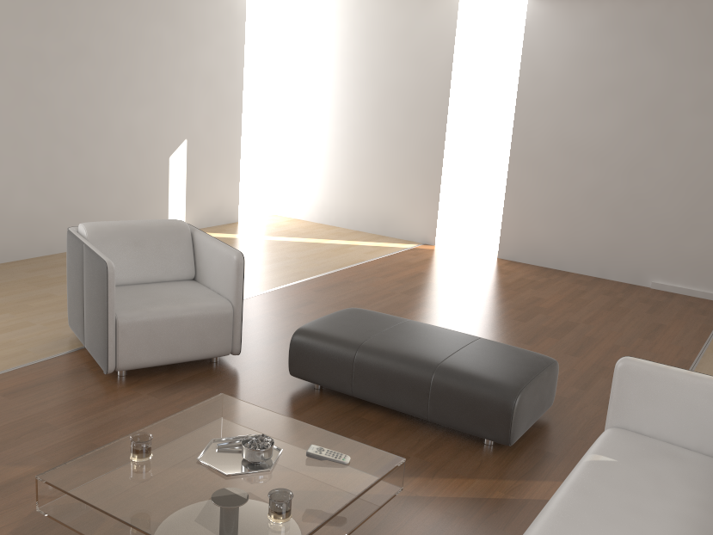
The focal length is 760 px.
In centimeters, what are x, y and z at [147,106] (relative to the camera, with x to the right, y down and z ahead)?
(-194, -150, 709)

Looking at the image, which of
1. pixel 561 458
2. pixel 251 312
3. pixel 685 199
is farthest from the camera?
pixel 685 199

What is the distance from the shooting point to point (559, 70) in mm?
7031

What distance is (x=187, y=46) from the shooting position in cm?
737

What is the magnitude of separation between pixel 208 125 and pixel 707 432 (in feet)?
19.9

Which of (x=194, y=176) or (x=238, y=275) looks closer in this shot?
(x=238, y=275)

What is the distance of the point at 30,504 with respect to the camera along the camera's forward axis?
2.89 m

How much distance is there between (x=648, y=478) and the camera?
2.63m

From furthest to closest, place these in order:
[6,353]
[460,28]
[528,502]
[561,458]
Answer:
[460,28]
[6,353]
[561,458]
[528,502]

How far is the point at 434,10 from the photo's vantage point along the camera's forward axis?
7.59m

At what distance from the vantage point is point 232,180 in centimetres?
829

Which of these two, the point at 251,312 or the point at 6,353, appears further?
the point at 251,312

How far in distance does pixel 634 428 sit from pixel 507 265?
444 centimetres

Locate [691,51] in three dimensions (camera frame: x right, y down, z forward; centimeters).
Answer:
(283, -183, 642)

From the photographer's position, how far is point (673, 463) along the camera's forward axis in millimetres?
2768

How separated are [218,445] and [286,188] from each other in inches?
251

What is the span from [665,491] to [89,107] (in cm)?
562

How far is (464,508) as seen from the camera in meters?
3.07

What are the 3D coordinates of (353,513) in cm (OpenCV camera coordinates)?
(-1, 81, 254)

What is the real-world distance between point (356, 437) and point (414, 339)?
0.64 meters

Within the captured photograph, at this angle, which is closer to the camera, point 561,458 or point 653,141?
point 561,458

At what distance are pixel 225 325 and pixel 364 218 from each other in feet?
14.2

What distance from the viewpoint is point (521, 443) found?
368 cm
